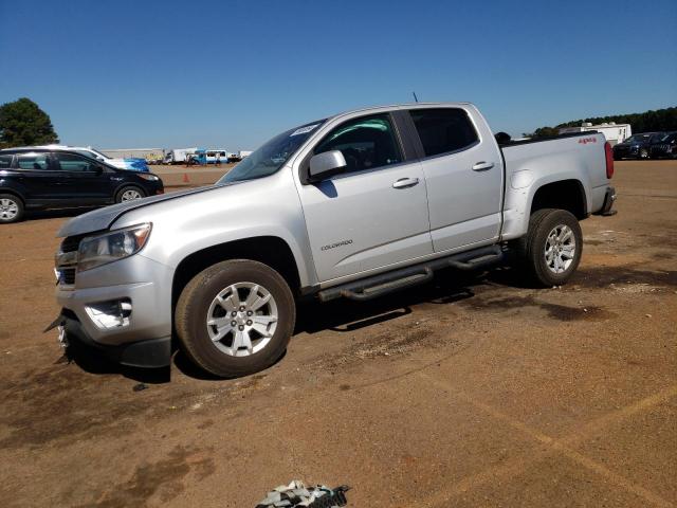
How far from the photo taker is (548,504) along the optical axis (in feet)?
7.48

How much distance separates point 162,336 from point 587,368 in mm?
2850

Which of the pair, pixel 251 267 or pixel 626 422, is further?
pixel 251 267

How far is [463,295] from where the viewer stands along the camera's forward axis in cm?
548

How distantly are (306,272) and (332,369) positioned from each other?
0.75 m

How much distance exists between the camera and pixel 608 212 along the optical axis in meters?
5.89

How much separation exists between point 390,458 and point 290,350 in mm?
1768

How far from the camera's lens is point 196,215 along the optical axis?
361cm

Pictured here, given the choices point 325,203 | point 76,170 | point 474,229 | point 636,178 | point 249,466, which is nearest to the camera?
point 249,466

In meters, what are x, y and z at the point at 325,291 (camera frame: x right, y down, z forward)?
(-0.10, 0.29, 4.15)

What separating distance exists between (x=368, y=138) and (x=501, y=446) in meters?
2.75

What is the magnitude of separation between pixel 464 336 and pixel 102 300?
109 inches

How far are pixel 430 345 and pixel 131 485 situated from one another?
238 centimetres

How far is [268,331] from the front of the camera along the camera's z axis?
12.6 ft

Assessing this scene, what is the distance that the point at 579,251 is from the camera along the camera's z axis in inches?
222

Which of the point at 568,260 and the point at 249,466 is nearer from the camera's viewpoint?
the point at 249,466

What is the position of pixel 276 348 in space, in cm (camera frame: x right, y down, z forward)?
(-45, 69, 386)

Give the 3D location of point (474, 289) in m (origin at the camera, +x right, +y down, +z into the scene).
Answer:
(1.48, 0.38, 5.74)

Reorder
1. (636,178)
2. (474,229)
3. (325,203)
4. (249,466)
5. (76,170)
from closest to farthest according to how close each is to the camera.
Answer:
(249,466)
(325,203)
(474,229)
(76,170)
(636,178)

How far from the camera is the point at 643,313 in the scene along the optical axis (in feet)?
15.1

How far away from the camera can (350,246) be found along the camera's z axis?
4172 mm

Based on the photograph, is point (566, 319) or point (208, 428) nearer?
point (208, 428)

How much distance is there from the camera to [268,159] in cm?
459
